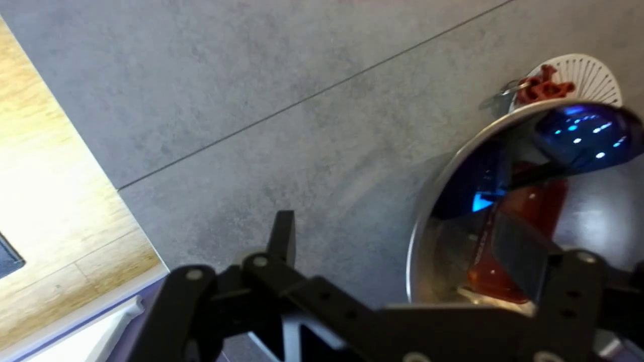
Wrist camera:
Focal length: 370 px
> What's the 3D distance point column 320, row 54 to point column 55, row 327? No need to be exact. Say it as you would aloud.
One hundred seven centimetres.
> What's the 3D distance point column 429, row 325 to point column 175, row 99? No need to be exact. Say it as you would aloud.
Twenty-one centimetres.
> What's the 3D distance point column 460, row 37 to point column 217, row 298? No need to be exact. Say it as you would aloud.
Twenty-five centimetres.
